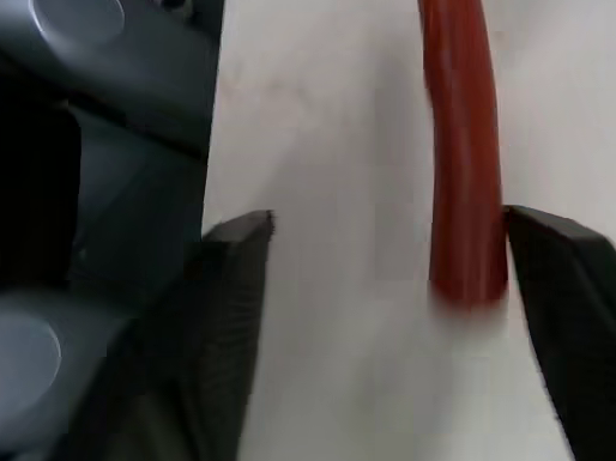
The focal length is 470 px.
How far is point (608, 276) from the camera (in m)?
0.067
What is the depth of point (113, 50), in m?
0.318
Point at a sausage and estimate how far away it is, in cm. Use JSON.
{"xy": [469, 271], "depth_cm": 9.2}
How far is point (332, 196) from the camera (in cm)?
16.0
